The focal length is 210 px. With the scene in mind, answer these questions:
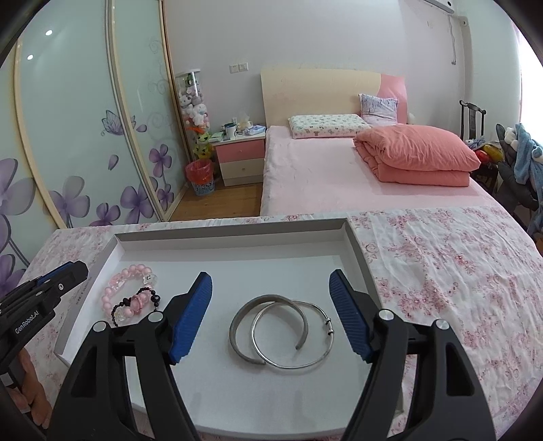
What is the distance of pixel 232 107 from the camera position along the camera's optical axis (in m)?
1.83

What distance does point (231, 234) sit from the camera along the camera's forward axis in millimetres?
245

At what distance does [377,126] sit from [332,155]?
76.8cm

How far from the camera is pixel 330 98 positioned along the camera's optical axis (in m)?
1.69

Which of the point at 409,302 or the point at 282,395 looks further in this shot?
the point at 409,302

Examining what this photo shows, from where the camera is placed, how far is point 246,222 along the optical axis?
247 mm

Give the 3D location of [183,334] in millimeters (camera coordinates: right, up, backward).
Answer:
(-33, -44, -66)

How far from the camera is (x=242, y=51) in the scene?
148.1 centimetres

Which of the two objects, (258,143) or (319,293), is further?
(258,143)

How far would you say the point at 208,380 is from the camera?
13.1cm

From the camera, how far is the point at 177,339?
61 mm

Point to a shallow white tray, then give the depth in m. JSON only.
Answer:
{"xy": [353, 251], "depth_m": 0.204}

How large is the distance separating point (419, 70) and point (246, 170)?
2.25m

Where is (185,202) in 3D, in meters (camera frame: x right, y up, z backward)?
(-0.810, 0.171, -1.853)

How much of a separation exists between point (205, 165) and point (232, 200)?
18.73 inches

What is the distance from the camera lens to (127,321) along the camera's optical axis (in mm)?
169

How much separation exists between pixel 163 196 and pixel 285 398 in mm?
1776

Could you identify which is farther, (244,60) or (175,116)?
(175,116)

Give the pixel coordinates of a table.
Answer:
(458, 258)
